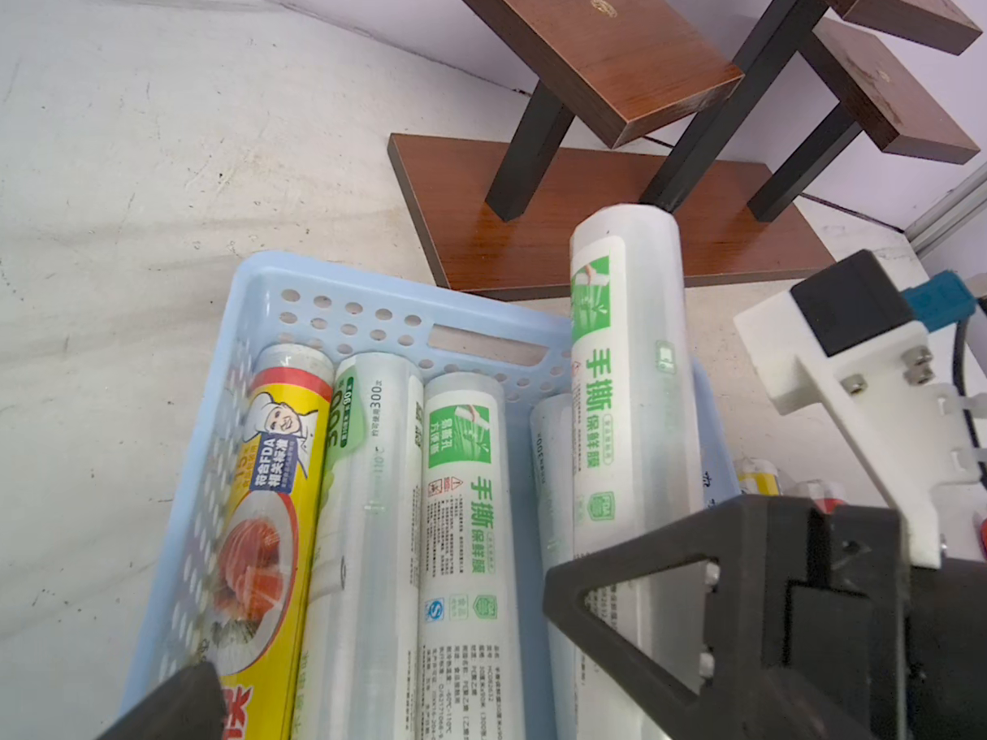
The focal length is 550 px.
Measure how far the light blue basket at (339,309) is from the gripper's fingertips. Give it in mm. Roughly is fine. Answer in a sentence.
From the fingertips, the distance to the light blue basket at (339,309) comes to 206 millimeters.

